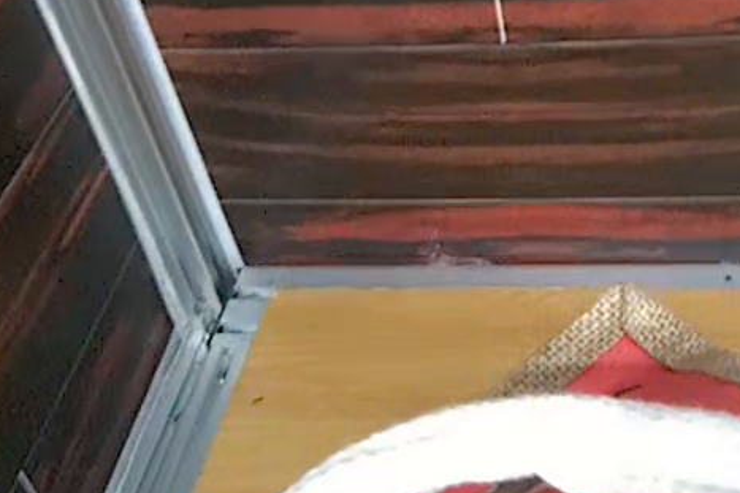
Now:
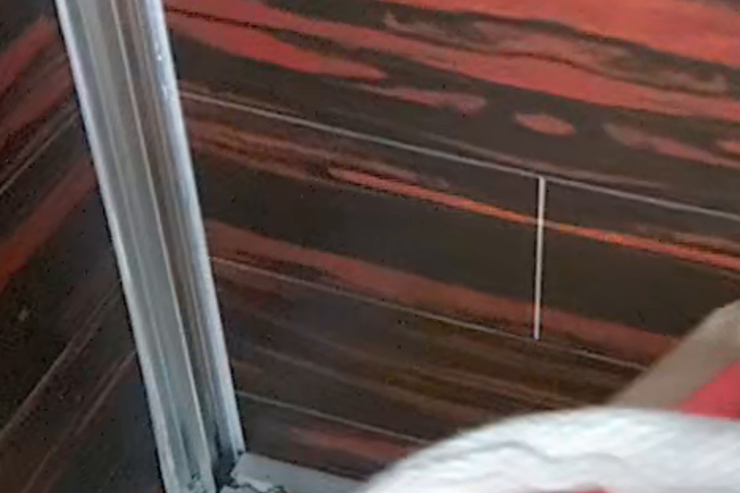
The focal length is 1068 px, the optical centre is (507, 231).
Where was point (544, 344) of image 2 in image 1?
[513, 48]
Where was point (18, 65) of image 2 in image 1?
out of view
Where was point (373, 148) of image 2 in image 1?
out of view
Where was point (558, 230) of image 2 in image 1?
out of view
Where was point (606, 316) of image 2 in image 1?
out of view
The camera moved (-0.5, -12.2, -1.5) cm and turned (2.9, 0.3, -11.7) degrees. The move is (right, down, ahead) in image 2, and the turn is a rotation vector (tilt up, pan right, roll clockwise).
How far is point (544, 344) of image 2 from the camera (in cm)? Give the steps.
Match in image 1: (513, 48)
Lens distortion: small, but non-square pixels can throw off triangulation
Depth ≈ 59.3 cm
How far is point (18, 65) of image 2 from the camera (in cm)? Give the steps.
Match in image 1: out of view, so can't triangulate
Depth ≈ 50.3 cm
